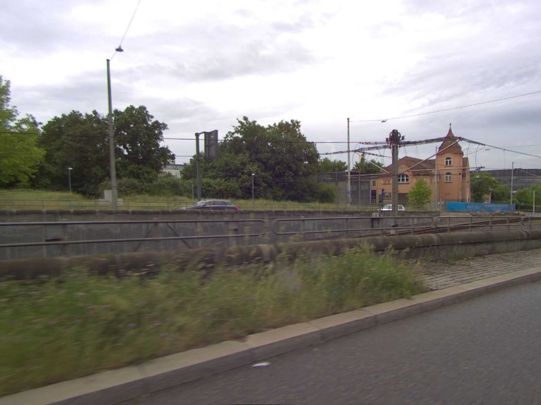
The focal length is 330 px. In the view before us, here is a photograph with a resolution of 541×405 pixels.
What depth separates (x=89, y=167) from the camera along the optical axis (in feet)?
143

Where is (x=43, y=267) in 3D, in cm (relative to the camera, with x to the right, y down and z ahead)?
(-1039, 287, 1484)

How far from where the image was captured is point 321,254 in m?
5.74

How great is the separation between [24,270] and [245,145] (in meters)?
43.7

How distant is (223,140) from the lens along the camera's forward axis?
5818cm

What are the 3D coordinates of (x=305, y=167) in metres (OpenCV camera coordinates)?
(6.03, -5.79, 57.88)

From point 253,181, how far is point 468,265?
46.8 metres

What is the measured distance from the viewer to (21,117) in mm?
25080

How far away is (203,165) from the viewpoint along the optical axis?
58418mm

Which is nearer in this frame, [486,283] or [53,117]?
[486,283]

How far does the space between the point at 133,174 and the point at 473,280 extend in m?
42.9

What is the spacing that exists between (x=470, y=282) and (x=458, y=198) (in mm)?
71934

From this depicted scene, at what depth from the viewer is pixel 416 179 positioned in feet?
203

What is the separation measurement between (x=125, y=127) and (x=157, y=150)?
5.17 metres

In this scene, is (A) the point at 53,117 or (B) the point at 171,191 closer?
(B) the point at 171,191

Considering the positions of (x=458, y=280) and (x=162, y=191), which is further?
(x=162, y=191)

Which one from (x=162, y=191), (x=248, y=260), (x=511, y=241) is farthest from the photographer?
(x=162, y=191)

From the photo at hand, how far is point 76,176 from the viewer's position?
47.4 m

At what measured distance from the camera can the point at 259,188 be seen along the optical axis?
51.1 m

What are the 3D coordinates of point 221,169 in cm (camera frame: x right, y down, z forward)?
(-761, -501, 5200)

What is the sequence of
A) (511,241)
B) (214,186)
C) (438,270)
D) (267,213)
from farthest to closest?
(214,186) > (267,213) > (511,241) > (438,270)

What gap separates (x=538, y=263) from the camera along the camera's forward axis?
8061 millimetres

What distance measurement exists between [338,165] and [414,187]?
20850mm
